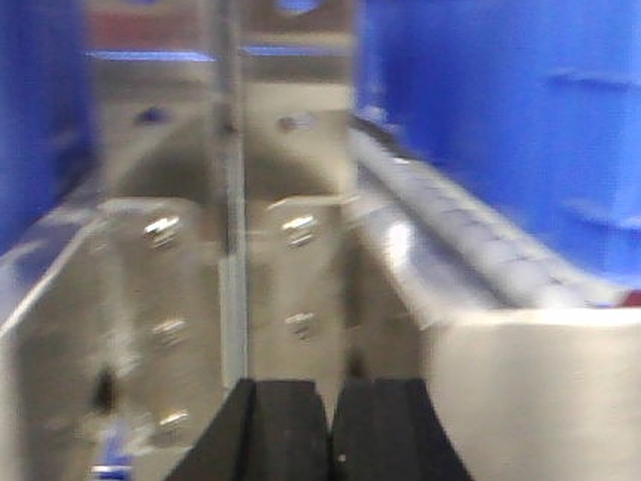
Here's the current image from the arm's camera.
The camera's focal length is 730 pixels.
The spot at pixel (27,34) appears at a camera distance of three hundred seven millimetres.
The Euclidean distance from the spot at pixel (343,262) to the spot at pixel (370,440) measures two hundred forty millimetres.
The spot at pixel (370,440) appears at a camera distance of ninety-three millimetres.
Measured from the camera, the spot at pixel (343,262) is three hundred thirty-two millimetres away.
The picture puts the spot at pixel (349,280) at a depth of three hundred forty-one millimetres.
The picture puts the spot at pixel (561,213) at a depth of three hundred twenty-eight millimetres.
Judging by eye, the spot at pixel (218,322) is three hundred forty-six millimetres from the camera.
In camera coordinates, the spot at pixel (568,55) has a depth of three hundred fourteen millimetres.
